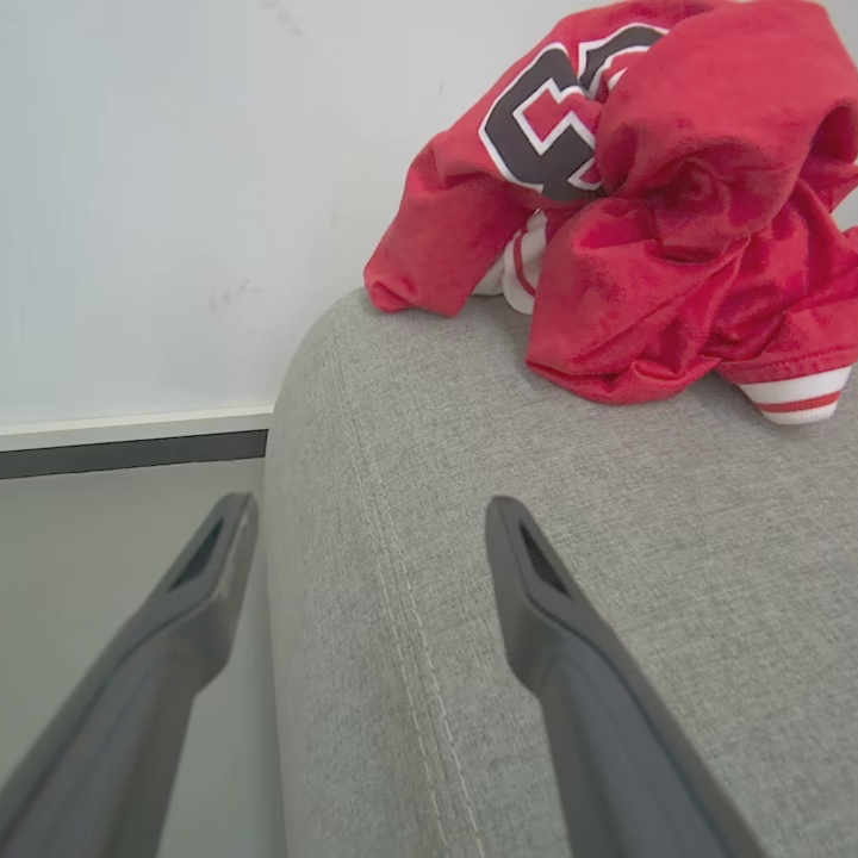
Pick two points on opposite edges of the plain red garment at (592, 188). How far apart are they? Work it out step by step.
Actual size: about 15.3 cm
Edges: (410, 168), (830, 215)
Size in the image = sqrt((830 - 410)^2 + (215 - 168)^2) = 423 px
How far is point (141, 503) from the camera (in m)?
0.640
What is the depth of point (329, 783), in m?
0.178
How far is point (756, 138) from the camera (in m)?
0.145
